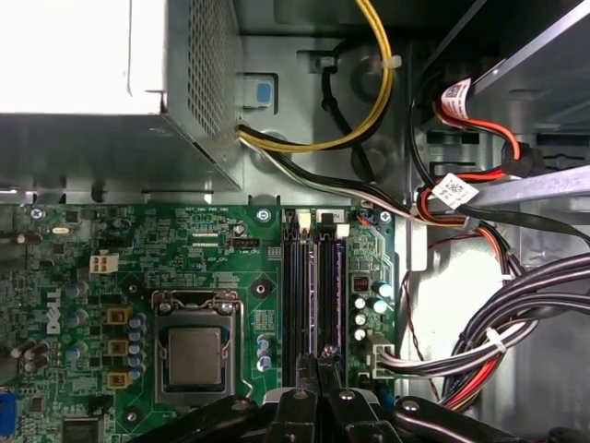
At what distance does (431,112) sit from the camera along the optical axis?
0.207 m

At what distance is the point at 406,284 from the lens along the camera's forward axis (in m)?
0.229

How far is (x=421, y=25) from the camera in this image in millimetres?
213

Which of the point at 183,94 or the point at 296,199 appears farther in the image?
the point at 296,199

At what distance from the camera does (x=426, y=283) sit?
0.772ft

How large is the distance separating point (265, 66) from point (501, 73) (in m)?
0.139

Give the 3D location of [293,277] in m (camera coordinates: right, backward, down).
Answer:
(0.000, -0.215, 0.030)

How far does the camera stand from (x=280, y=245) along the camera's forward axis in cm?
21.7

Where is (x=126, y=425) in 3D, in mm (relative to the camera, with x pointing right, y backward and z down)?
(-98, -212, 117)

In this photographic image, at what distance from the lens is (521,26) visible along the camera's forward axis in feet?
0.433

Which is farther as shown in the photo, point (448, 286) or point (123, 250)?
point (448, 286)

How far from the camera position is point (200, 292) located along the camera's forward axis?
0.700 feet

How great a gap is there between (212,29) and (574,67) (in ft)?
0.445

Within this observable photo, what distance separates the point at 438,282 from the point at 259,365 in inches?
4.90

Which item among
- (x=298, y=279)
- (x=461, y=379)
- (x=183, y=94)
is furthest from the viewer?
(x=298, y=279)

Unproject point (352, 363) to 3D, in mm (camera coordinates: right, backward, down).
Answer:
(34, -212, 79)

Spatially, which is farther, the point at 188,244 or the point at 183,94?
the point at 188,244

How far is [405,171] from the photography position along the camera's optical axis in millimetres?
230

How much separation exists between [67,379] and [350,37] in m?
0.270

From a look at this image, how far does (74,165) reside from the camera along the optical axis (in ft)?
0.450

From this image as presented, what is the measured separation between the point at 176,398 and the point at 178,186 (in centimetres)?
12.1

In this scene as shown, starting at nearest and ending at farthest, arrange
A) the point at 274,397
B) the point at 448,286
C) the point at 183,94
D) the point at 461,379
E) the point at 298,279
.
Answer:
the point at 183,94 < the point at 274,397 < the point at 461,379 < the point at 298,279 < the point at 448,286

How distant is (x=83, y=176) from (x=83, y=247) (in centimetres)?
6.5
